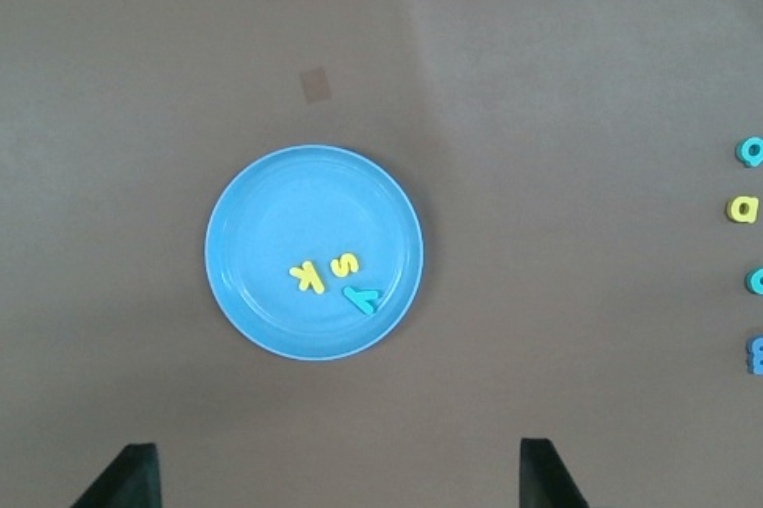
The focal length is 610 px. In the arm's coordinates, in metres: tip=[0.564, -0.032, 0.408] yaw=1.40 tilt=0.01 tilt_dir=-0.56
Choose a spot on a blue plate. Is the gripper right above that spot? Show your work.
Blue plate: pixel (315, 203)
Going straight down, the gripper lands at: (372, 245)
Gap right in the image ≈ -0.053 m
Gap up in the image ≈ 0.041 m
Image right, in the arm's axes = (cos(yaw), sin(yaw)) = (cos(1.40), sin(1.40)) = (0.170, 0.985)
Image up, in the arm's axes = (-sin(yaw), cos(yaw)) = (-0.985, 0.170)
Move = gap right · image right + gap up · image up = -0.053 · (0.170, 0.985) + 0.041 · (-0.985, 0.170) = (-0.049, -0.045) m
New position = tip + move = (0.564, -0.032) + (-0.049, -0.045) = (0.515, -0.077) m
Length of the move = √((-0.049)² + (-0.045)²) = 0.067 m
Lined up (within 0.02 m)? 0.067 ≥ 0.02, so no
